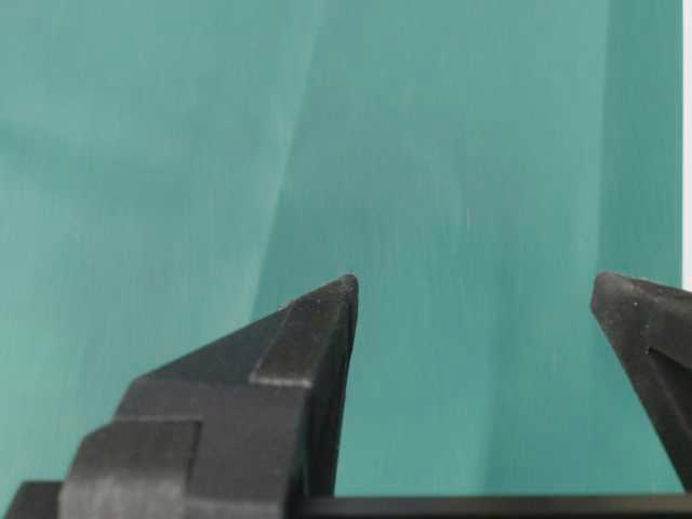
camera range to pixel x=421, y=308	0.253m
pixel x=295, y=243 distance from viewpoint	0.257m
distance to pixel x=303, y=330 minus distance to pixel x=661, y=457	-0.132m
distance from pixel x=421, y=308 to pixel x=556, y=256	0.055m
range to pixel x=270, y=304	0.250m
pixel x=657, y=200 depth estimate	0.271m
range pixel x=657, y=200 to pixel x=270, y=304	0.154m
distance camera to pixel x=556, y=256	0.262m
